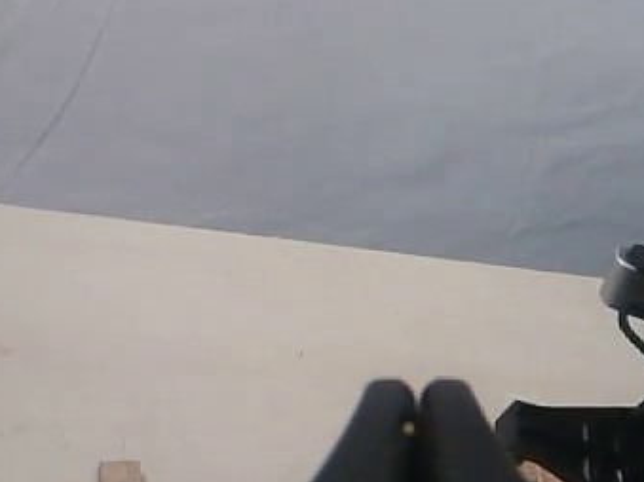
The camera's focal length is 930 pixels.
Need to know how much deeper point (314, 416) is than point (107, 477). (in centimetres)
7.8

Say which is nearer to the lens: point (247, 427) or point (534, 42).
point (247, 427)

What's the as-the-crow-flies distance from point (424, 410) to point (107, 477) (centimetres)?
36.9

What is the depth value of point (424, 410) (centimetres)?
10.6

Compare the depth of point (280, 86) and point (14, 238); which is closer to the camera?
point (14, 238)

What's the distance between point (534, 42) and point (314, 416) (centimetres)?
48.7

